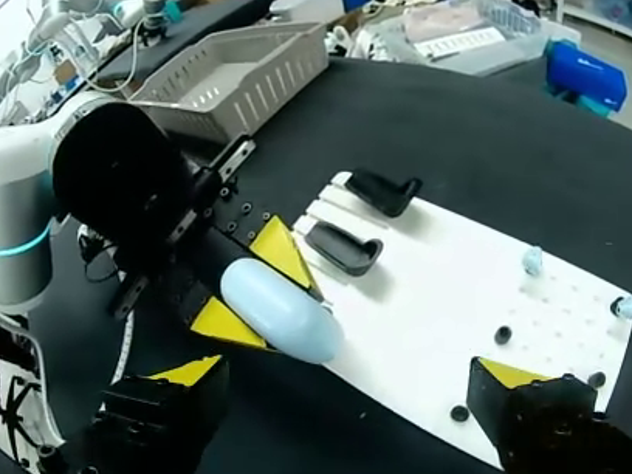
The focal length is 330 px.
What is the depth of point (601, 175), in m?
0.26
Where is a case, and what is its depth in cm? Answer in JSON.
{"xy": [284, 309], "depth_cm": 11.1}
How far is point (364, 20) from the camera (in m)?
0.97
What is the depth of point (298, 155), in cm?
36.6
